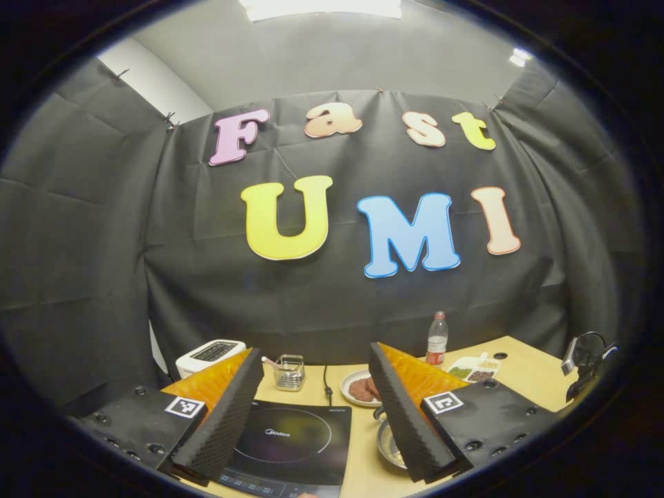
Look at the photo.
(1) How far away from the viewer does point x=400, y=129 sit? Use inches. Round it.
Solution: 34
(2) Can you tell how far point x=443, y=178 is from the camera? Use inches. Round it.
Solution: 32
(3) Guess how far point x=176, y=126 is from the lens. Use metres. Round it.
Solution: 0.96
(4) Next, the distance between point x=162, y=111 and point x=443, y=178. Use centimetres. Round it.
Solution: 176
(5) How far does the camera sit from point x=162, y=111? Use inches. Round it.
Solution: 34
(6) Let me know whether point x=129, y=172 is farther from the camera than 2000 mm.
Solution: no
